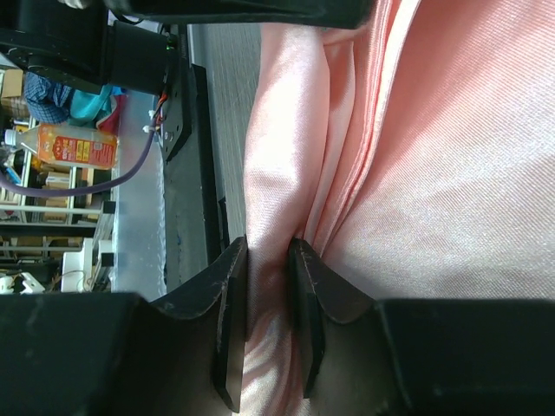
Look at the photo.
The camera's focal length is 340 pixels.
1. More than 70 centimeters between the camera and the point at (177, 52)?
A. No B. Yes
A.
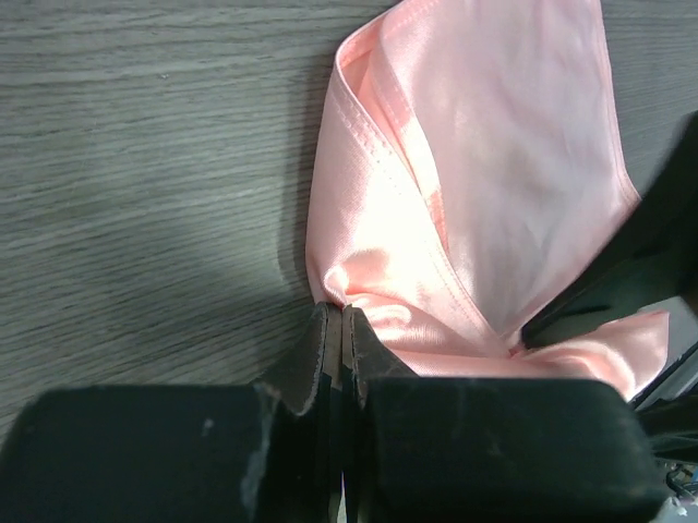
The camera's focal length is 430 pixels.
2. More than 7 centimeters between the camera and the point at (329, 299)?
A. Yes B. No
A.
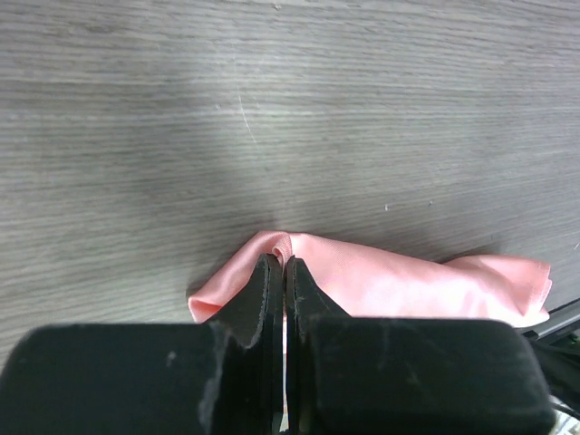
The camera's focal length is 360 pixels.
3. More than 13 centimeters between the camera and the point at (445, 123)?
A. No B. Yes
B.
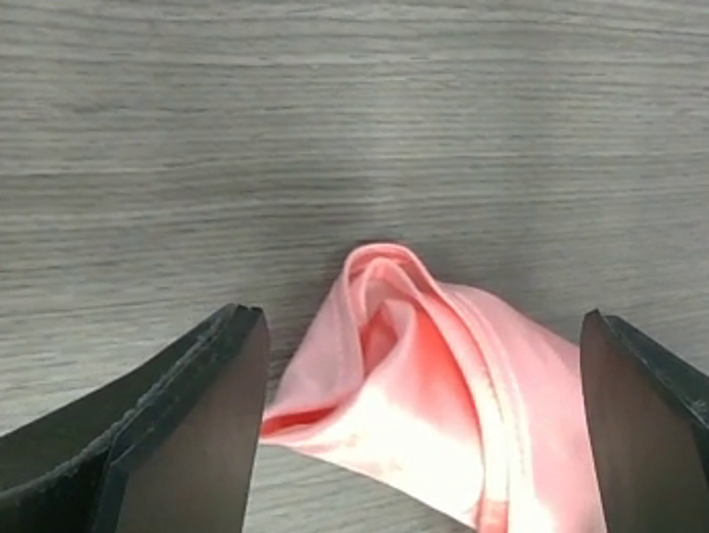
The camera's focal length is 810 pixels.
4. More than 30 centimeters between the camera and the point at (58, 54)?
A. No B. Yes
A.
